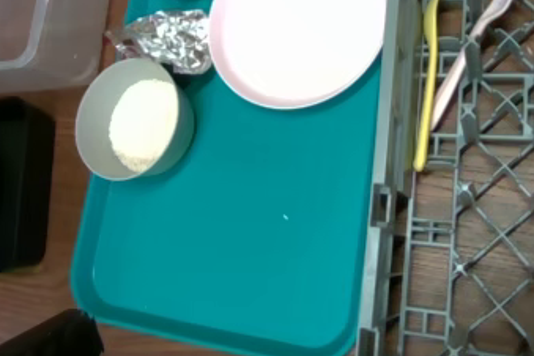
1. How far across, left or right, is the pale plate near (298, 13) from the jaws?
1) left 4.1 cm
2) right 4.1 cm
1
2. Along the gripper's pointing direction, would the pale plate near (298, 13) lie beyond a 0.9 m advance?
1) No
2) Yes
1
